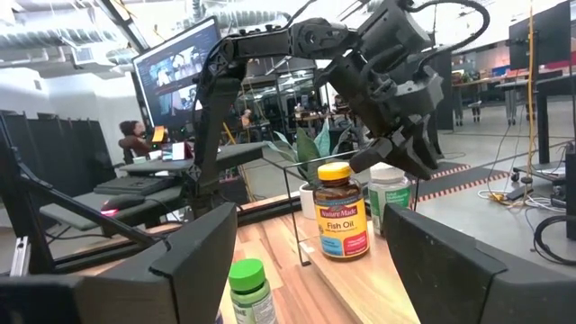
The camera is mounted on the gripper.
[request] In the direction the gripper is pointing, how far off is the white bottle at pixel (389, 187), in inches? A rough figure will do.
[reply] 12 in
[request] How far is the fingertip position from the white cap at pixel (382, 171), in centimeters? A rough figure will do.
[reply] 36 cm
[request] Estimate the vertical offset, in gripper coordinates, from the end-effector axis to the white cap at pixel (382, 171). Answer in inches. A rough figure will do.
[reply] down: 4 in
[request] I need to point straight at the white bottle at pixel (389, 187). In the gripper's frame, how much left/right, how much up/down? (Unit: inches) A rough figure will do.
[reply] right: 6 in; down: 5 in
